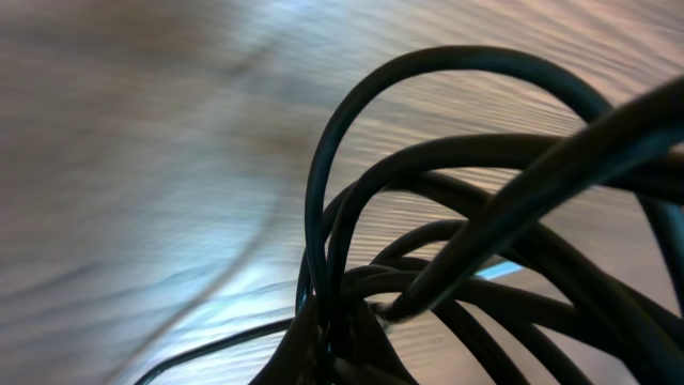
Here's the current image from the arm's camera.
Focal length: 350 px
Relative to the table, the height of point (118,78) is 0 mm.
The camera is 148 mm above the table.
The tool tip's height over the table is 79 mm.
